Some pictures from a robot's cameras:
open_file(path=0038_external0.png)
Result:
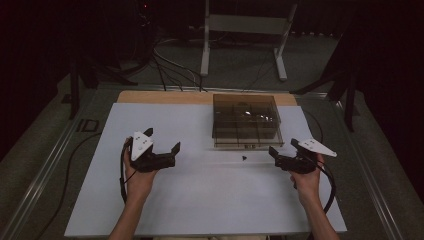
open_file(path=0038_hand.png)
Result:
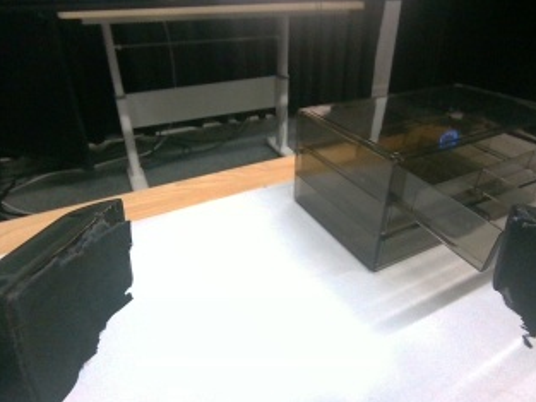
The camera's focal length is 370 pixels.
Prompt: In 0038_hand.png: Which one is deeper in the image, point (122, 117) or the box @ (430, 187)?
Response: point (122, 117)

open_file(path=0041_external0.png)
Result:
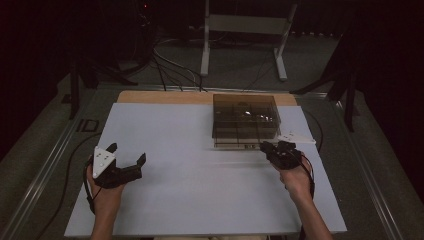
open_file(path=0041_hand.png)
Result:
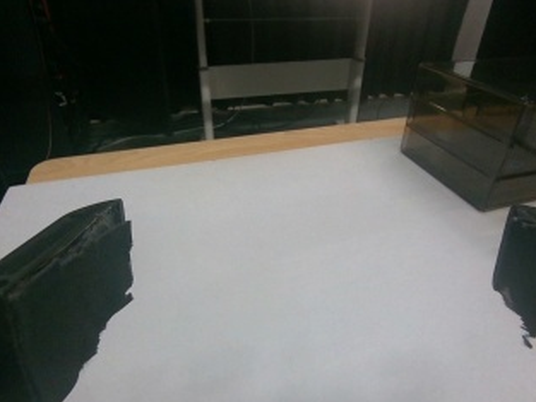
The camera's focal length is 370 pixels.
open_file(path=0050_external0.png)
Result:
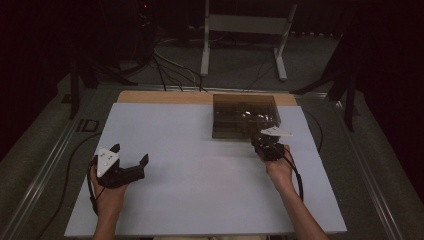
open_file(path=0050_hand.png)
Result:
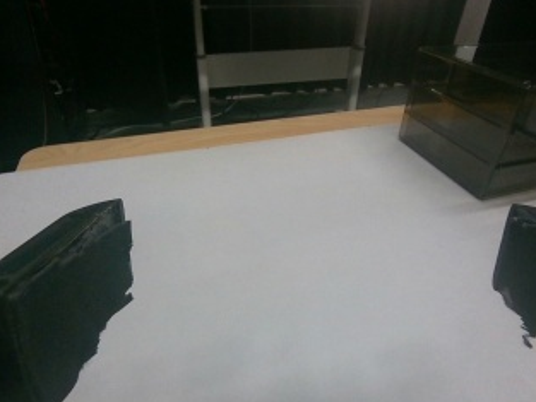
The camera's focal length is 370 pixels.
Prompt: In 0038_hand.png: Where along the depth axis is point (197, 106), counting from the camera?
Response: 179 cm

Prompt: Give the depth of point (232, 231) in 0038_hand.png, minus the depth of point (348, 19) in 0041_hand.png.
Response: -150 cm

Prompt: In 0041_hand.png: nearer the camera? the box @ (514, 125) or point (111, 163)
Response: the box @ (514, 125)

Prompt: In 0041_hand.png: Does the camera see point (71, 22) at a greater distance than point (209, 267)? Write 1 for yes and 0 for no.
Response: 1

